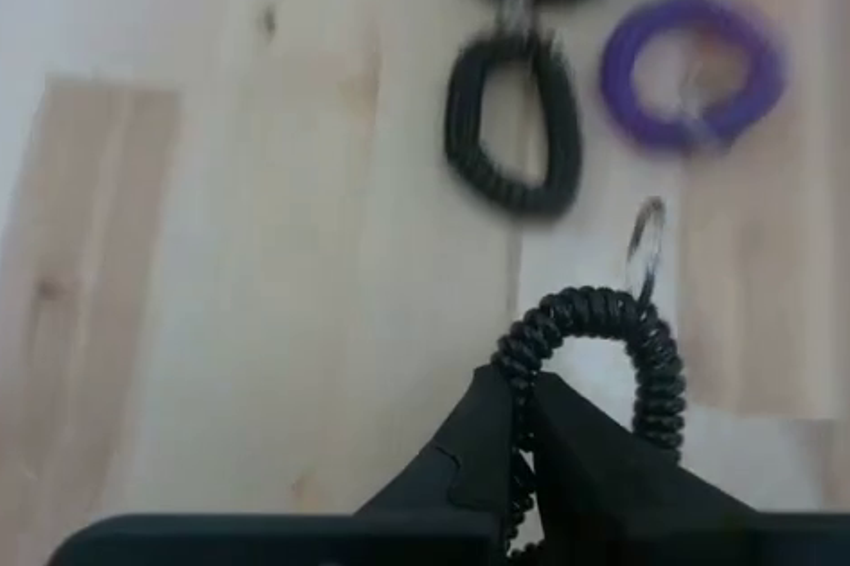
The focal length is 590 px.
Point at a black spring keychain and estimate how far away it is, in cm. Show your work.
Pixel: (516, 44)
Endpoints: (451, 75), (572, 91)
Span in the image = sqrt((572 - 451)**2 + (91 - 75)**2) = 122 px
Physical span ~ 3.4 cm
Depth = focal length * physical span / span in the image = 590 * 3.4 / 122 = 16.4 cm
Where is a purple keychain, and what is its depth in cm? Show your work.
Pixel: (690, 9)
Endpoints: (634, 9), (740, 135)
Span in the image = sqrt((740 - 634)**2 + (135 - 9)**2) = 165 px
Physical span ~ 4.7 cm
Depth = focal length * physical span / span in the image = 590 * 4.7 / 165 = 16.8 cm
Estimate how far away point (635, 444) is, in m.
0.075
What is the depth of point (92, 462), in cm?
13.9
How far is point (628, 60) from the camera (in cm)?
16.5
